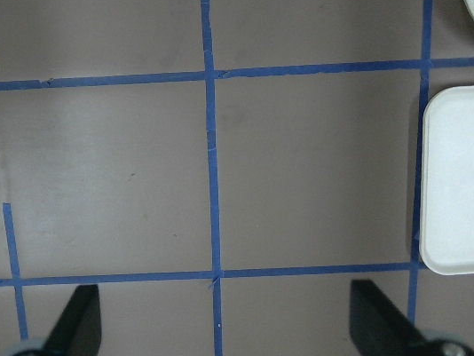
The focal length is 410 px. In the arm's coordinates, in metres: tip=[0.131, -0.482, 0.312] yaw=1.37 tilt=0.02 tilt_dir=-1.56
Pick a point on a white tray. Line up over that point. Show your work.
White tray: pixel (447, 195)
Going straight down, the gripper lands at: (207, 160)
Error right in the picture ≈ 0.279 m
Error up in the picture ≈ -0.048 m
Picture right, in the arm's axes = (cos(yaw), sin(yaw)) = (cos(1.37), sin(1.37)) = (0.199, 0.980)
Picture up, in the arm's axes = (-sin(yaw), cos(yaw)) = (-0.980, 0.199)
Move = error right * picture right + error up * picture up = 0.279 * (0.199, 0.980) + (-0.048) * (-0.980, 0.199) = (0.103, 0.264) m
Goal = tip + move = (0.131, -0.482) + (0.103, 0.264) = (0.234, -0.218) m
Distance to move = sqrt(0.103^2 + 0.264^2) = 0.283 m
Already lined up (within 0.02 m)? 0.283 >= 0.02, so no
